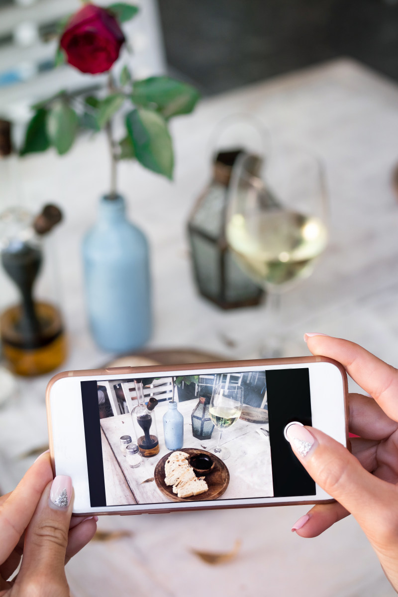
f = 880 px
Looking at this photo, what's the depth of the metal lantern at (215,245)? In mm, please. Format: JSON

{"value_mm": 665}

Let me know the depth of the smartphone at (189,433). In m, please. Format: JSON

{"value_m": 0.468}

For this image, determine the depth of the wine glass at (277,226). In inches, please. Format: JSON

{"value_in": 25.8}

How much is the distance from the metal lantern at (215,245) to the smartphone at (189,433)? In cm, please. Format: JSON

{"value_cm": 22.8}

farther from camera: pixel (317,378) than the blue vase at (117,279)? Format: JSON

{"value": false}

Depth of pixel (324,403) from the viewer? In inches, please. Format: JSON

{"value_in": 18.4}

